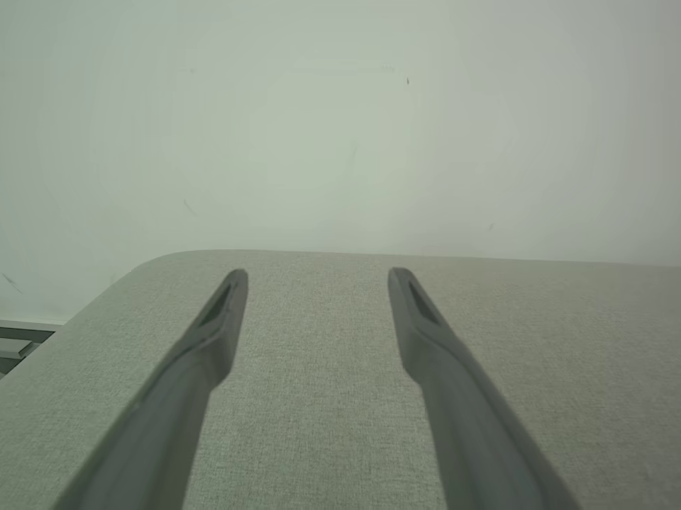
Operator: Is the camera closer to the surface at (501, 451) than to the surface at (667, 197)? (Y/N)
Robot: Y
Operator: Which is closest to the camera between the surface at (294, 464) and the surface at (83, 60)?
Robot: The surface at (294, 464)
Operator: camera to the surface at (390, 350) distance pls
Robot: 30.9 centimetres
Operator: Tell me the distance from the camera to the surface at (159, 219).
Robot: 66.8 centimetres
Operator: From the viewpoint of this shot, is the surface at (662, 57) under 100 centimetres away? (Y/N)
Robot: Y
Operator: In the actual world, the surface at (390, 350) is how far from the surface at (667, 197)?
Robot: 67.4 centimetres
